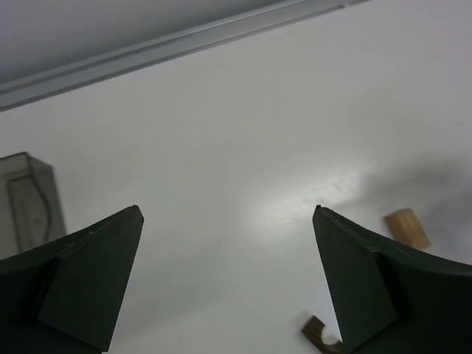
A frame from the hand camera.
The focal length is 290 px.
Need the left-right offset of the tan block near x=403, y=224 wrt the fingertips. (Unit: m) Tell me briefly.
Measured left/right from the fingertips, the tan block near x=403, y=224 sits 0.248 m right.
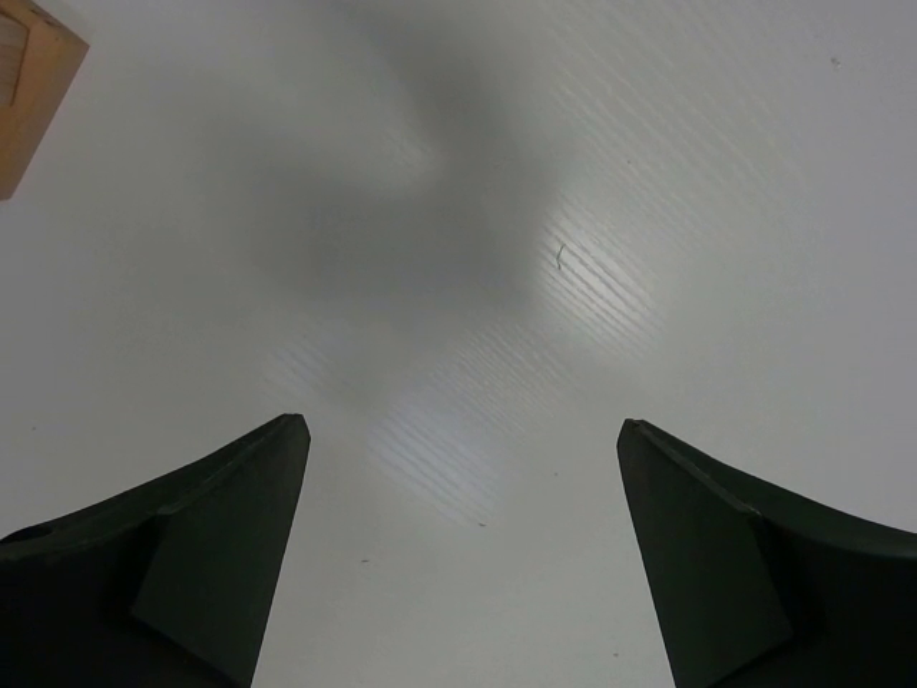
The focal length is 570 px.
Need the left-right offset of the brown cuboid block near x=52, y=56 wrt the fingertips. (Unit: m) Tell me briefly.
Measured left/right from the fingertips, the brown cuboid block near x=52, y=56 sits 0.149 m left.
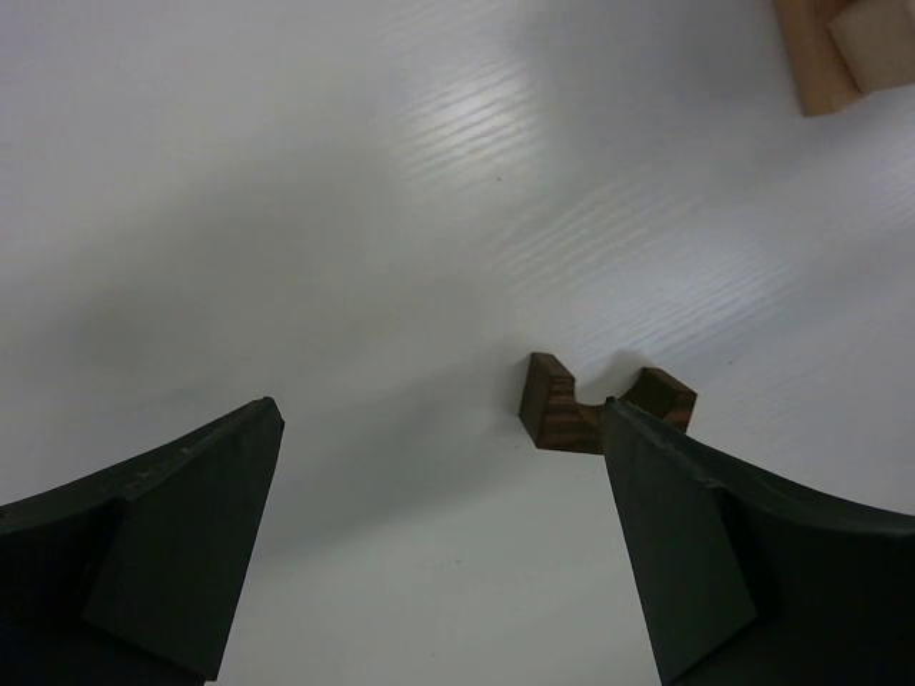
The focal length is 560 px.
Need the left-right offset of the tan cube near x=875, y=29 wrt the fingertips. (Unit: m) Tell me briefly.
Measured left/right from the fingertips, the tan cube near x=875, y=29 sits 0.142 m right.
